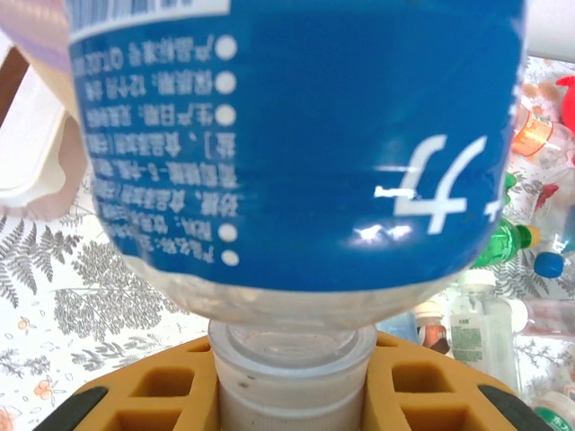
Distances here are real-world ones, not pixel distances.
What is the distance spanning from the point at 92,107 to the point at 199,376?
0.171ft

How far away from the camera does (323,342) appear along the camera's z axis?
0.206 feet

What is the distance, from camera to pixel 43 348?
34.6cm

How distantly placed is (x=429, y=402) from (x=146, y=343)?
36.3 centimetres

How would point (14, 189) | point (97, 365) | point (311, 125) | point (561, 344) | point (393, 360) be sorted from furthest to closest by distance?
1. point (561, 344)
2. point (97, 365)
3. point (14, 189)
4. point (393, 360)
5. point (311, 125)

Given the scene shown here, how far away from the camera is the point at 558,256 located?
0.45m

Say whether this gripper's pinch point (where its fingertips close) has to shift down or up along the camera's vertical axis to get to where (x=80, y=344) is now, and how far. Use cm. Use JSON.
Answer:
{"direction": "down", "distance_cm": 9.5}

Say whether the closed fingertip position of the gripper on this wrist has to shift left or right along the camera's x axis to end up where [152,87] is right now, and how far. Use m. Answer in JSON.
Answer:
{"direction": "left", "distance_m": 0.020}

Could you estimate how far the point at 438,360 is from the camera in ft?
0.23

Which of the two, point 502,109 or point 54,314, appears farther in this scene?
point 54,314

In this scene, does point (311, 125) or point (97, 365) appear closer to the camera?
point (311, 125)

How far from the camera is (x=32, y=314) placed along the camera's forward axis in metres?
0.35

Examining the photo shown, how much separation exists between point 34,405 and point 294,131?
0.42m

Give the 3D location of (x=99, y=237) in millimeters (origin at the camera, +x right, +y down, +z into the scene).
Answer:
(-204, 24, 388)

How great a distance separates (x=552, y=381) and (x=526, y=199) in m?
0.24

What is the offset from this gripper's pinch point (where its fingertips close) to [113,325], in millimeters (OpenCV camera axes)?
(-178, 79, 270)

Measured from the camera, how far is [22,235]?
0.37 meters

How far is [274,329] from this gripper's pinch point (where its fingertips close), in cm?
4.0

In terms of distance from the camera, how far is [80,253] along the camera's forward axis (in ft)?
1.24

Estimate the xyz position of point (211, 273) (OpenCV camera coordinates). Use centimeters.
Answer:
(-1.1, 0.9, 5.3)

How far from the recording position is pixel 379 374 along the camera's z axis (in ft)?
0.22

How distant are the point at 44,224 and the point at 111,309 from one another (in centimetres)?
12.1

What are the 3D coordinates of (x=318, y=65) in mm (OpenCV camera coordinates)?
(4, -19, 43)

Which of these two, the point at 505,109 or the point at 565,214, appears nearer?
the point at 505,109

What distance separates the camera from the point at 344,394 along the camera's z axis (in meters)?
0.06

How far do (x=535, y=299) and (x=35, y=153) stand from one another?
60.0 cm

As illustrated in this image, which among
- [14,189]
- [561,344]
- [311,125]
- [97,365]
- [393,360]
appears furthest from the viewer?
[561,344]
